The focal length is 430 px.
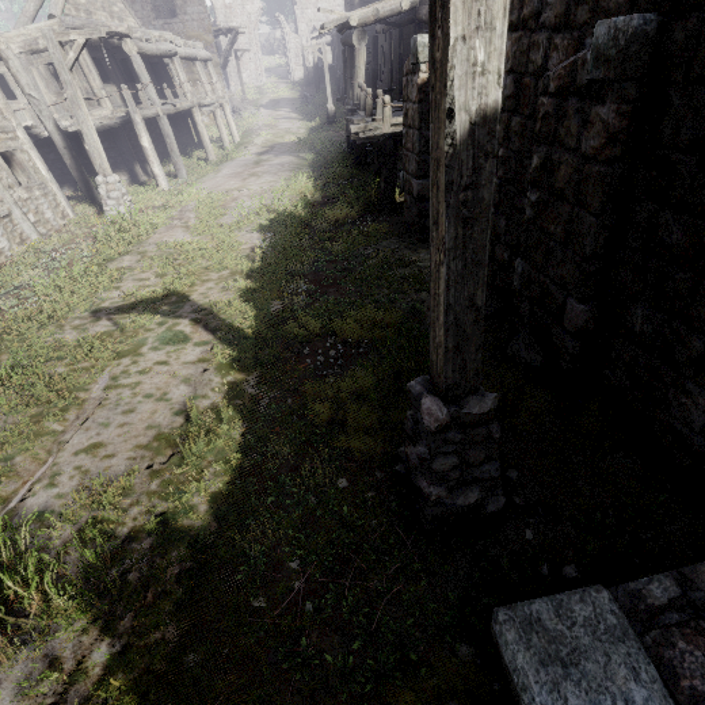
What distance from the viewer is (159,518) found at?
3.74 m

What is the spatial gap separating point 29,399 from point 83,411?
37.2 inches

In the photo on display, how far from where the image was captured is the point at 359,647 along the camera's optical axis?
2.97 meters

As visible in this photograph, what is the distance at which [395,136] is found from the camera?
10794mm

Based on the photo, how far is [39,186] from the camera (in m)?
13.6

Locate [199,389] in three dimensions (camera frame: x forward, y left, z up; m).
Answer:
(5.50, 1.90, -0.48)

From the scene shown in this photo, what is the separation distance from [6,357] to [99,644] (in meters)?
5.54

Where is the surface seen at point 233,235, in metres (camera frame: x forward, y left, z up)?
(10.66, 2.82, 2.78)

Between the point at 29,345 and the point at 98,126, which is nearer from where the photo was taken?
the point at 29,345

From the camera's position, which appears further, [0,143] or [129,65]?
[129,65]

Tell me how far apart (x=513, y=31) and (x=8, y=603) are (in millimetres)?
7558

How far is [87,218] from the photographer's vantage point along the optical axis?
14309mm

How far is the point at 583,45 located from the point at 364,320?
4004mm

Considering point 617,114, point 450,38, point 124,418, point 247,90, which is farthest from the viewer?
point 247,90

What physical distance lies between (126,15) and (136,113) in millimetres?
10440

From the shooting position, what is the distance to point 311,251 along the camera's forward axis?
9.88 metres

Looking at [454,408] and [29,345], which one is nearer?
[454,408]

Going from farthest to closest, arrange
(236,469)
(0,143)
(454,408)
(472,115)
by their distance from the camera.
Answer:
1. (0,143)
2. (236,469)
3. (454,408)
4. (472,115)

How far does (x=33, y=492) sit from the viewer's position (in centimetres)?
435

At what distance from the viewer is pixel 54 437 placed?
5056mm

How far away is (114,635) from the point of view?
121 inches

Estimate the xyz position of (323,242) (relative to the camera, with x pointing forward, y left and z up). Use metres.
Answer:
(10.35, 0.66, 2.56)

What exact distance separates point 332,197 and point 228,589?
12.6 m
